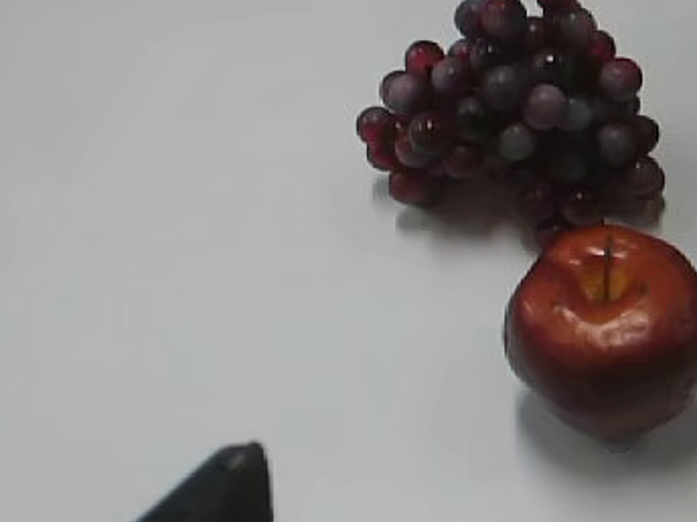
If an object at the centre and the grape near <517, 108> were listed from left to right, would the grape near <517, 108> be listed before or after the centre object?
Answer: after
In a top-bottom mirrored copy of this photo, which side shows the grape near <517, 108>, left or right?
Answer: right
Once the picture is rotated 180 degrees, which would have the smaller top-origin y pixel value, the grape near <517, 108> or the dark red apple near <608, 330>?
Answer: the dark red apple
